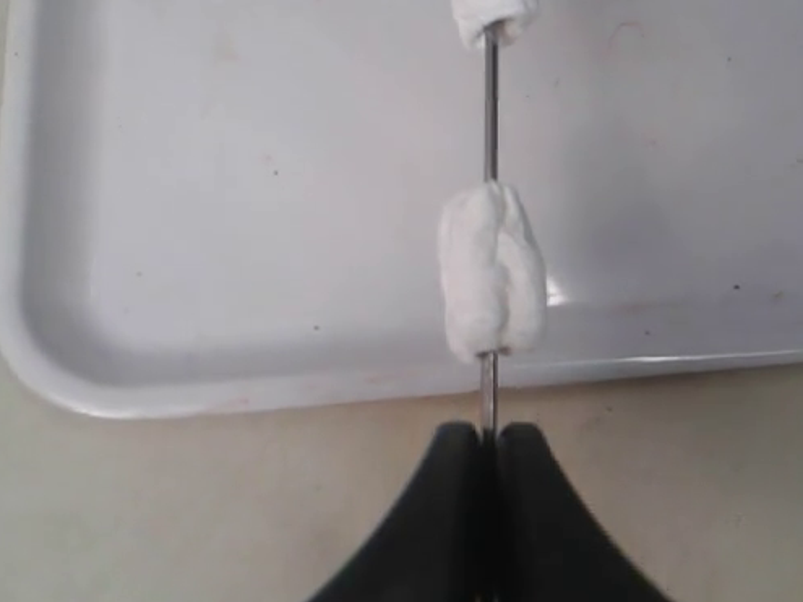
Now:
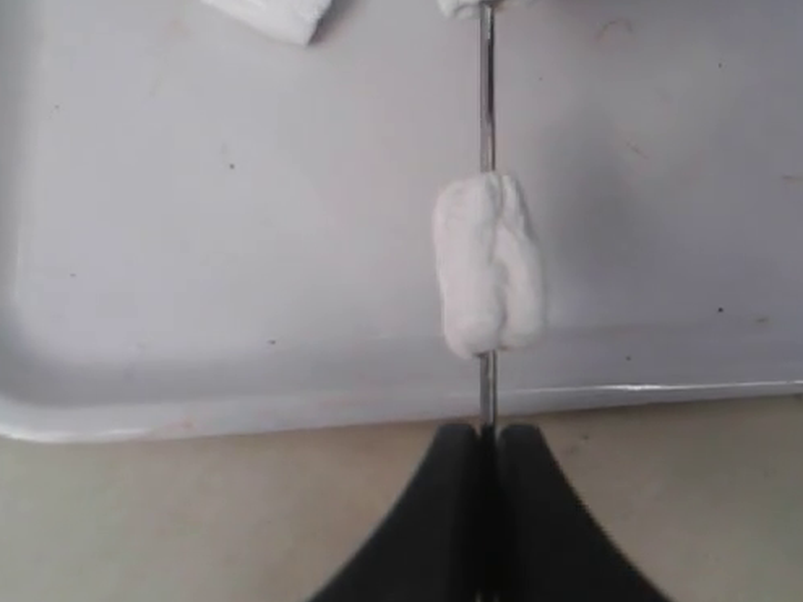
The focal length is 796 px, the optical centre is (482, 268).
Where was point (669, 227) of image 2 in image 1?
[683, 211]
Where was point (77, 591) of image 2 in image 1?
[150, 551]
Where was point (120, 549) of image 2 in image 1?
[187, 514]
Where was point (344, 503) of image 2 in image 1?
[386, 472]
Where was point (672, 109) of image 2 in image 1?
[683, 101]
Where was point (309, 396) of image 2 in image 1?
[350, 373]
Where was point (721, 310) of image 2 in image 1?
[736, 287]
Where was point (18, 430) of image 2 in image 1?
[96, 407]
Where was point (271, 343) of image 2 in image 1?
[315, 328]
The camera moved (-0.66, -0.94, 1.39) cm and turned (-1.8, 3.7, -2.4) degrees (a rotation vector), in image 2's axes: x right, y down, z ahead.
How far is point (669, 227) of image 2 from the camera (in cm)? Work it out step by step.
In image 1: (683, 211)
Lens distortion: small
Without the rotation = (683, 211) rotated by (1.8, -3.7, 2.4) degrees = (632, 194)
Disparity in x = 632 - 669 = -37 px
Pixels from centre = 632 - 482 = 150 px
Depth = (focal length · move right - pixels from centre · move ahead) / disparity = (796 · (-0.66) - 150 · 1.39) / (-37) = (-525.36 - 208.5) / (-37) = -733.86 / (-37) = 19.8 cm
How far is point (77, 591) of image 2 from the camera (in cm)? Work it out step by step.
In image 1: (150, 551)
Lens distortion: small
Without the rotation = (150, 551) rotated by (1.8, -3.7, 2.4) degrees = (80, 516)
Disparity in y = 516 - 591 = -75 px
Pixels from centre = 516 - 268 = 248 px
Depth = (focal length · move down - pixels from centre · move ahead) / disparity = (796 · (-0.94) - 248 · 1.39) / (-75) = (-748.24 - 344.72) / (-75) = -1092.96 / (-75) = 14.6 cm
